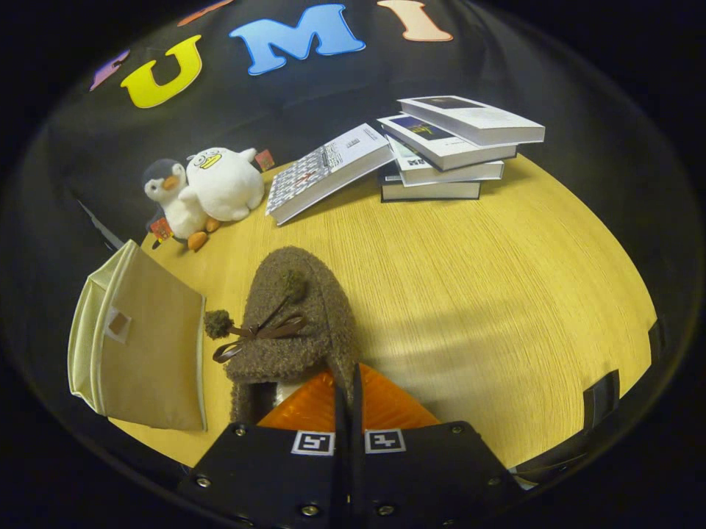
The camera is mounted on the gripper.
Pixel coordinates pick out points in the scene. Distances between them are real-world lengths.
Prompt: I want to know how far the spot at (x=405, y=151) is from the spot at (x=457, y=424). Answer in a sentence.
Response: It's about 40.1 centimeters.

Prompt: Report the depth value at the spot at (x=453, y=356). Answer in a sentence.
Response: It's about 20.8 centimeters away.

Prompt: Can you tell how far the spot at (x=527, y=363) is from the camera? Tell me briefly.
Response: Approximately 17.6 centimeters.

